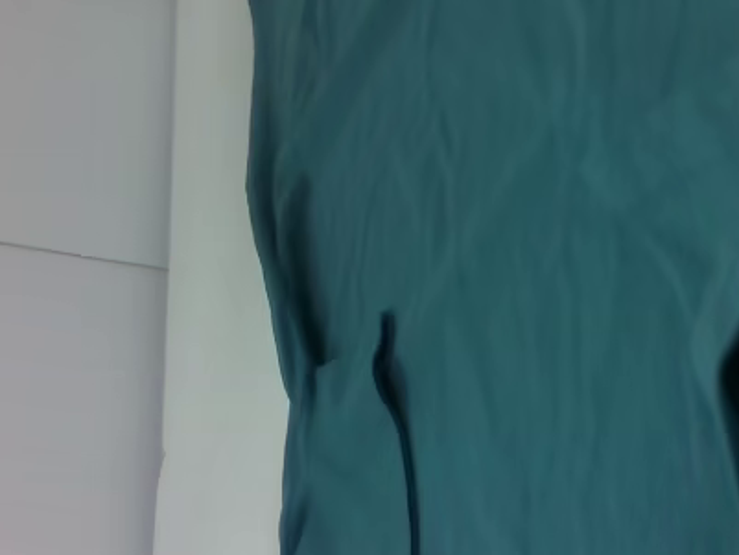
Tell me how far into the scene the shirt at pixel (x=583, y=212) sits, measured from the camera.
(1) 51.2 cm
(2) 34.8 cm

(2)

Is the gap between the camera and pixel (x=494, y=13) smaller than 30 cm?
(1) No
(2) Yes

(1)

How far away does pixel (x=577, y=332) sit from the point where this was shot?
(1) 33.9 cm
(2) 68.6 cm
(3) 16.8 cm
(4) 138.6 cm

(1)

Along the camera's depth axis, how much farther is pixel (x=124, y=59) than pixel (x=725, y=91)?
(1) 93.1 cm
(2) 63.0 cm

(1)

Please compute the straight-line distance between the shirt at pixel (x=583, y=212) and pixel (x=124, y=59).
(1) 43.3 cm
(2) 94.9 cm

(2)

